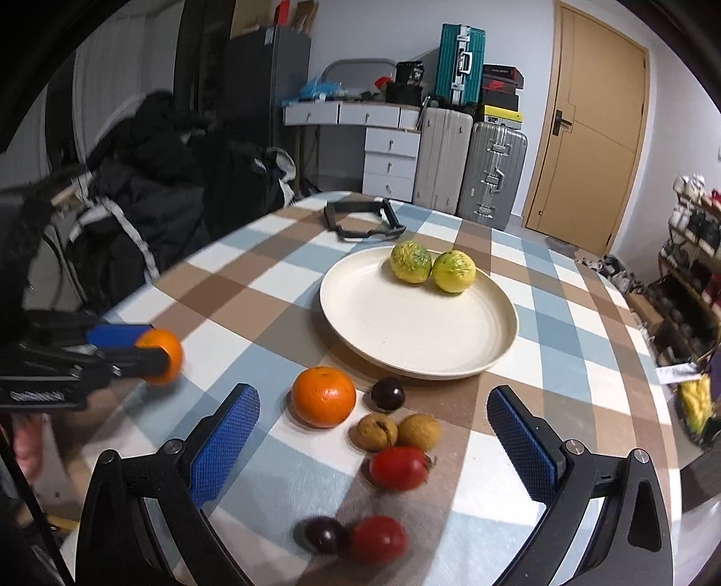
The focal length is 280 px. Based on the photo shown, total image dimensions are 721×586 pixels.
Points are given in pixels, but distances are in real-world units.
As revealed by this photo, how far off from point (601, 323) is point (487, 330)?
8.67 inches

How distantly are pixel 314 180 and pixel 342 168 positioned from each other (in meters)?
0.272

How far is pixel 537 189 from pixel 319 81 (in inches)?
77.66

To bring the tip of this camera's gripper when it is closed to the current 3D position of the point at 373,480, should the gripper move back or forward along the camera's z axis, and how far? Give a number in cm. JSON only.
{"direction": "forward", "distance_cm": 2.1}

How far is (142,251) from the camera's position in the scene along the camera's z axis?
455 mm

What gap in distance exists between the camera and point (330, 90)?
5.173 ft

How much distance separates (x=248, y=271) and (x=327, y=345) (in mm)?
160

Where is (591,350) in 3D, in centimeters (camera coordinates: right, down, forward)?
(26.5, 4.5, 25.8)

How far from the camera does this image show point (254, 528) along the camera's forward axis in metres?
0.114

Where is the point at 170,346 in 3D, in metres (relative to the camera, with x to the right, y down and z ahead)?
(-0.139, 0.023, 0.151)

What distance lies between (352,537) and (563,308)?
1.207 ft

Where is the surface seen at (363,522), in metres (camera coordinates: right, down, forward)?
(-0.005, 0.108, 0.113)

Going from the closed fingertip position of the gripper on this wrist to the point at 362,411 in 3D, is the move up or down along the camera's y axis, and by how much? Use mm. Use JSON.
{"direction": "down", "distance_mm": 34}

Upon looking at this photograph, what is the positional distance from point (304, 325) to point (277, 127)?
2.052 m

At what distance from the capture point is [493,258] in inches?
16.03

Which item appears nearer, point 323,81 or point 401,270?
point 401,270

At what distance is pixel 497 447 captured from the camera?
0.170 metres

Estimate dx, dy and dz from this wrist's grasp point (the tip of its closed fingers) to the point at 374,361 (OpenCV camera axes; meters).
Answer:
(-0.001, -0.001, 0.070)

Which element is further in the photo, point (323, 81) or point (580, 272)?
point (323, 81)

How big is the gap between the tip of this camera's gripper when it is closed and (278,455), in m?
0.089

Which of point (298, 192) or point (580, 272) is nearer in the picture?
point (580, 272)

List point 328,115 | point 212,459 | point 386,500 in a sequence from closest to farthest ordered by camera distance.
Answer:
1. point 212,459
2. point 386,500
3. point 328,115

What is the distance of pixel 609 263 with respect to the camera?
154.3cm

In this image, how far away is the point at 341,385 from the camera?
0.167 metres

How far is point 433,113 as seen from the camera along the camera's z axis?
1308 mm

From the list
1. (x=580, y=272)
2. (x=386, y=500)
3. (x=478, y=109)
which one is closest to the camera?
(x=386, y=500)

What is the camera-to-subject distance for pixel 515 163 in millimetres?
1317
